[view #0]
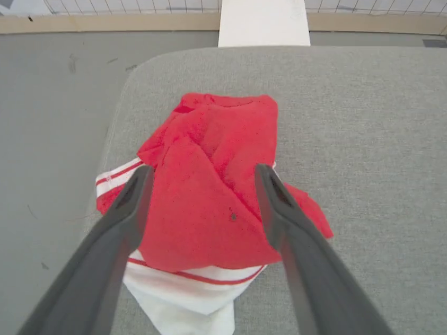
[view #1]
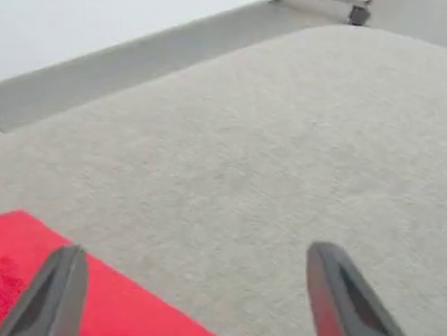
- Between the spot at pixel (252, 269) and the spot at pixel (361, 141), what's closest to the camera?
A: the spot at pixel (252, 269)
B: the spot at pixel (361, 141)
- A
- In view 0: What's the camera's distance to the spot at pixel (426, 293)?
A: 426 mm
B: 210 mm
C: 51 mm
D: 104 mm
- B
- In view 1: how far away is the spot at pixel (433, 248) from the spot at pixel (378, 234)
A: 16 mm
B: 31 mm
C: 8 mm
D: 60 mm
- B
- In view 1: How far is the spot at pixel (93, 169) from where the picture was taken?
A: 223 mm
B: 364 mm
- B
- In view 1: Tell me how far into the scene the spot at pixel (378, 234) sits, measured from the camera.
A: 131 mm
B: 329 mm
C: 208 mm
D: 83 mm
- B
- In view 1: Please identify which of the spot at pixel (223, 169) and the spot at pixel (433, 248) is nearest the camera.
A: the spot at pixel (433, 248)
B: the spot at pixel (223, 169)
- A
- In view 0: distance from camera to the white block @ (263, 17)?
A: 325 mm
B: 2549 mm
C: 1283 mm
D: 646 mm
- D
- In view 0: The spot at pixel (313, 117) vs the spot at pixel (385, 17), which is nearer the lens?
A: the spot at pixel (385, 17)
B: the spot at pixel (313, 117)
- B
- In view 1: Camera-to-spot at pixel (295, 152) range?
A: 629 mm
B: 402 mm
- B
